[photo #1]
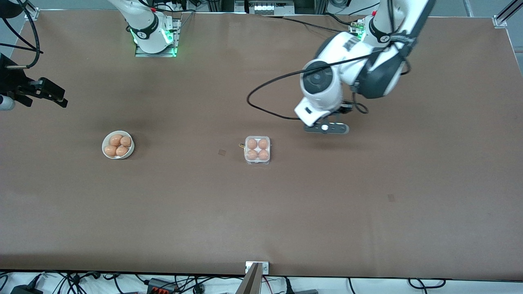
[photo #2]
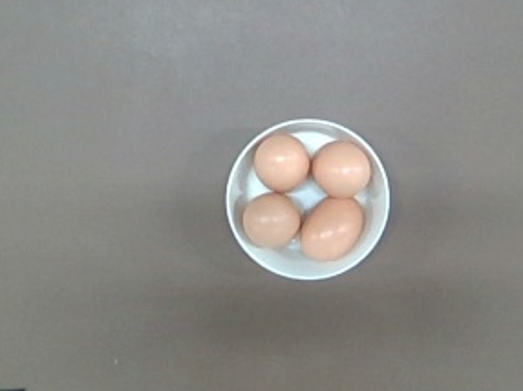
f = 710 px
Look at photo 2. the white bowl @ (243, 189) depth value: 53.9 centimeters
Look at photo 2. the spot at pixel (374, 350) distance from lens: 58.6 centimeters
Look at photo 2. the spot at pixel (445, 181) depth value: 56.1 centimeters
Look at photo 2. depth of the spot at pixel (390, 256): 57.3 centimeters
